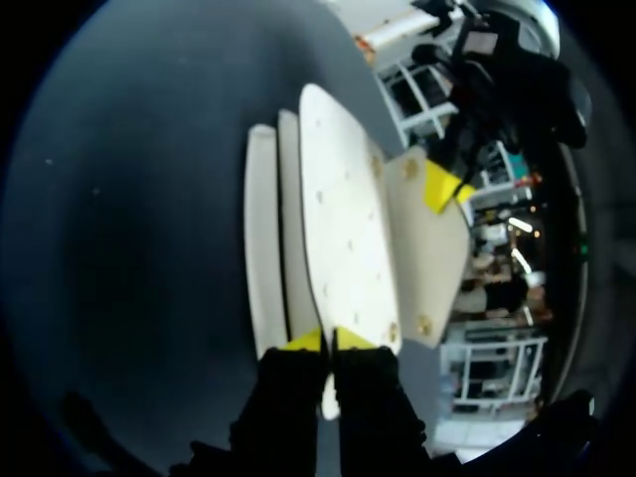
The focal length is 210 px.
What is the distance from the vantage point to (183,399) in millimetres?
78

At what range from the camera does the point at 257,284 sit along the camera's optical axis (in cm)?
13.0

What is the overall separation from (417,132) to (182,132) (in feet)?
11.214

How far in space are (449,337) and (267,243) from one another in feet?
11.836

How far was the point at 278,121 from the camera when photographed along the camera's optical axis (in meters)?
0.164

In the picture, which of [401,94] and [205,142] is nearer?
[205,142]

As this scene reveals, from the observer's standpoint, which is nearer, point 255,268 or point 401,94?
point 255,268

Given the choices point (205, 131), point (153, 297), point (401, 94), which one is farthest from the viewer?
point (401, 94)

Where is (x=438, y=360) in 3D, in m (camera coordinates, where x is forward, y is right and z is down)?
(0.424, 0.276, 0.281)

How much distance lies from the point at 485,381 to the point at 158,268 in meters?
4.111

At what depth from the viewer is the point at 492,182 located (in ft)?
6.103

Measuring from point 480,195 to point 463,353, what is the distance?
2.481 m

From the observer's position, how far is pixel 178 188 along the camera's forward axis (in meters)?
0.101

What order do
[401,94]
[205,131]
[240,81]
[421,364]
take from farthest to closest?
[401,94], [421,364], [240,81], [205,131]

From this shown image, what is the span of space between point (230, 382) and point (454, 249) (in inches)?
7.26

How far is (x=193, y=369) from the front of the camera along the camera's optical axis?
90 millimetres

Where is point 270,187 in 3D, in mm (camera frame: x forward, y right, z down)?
(147, -42, -44)

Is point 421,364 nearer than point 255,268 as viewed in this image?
No

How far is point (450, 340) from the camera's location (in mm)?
2731

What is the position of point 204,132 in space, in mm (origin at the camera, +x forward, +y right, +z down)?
(115, -88, -81)

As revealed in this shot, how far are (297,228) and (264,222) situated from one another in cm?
2.4

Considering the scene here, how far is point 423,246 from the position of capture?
168 mm

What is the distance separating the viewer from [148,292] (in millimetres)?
81
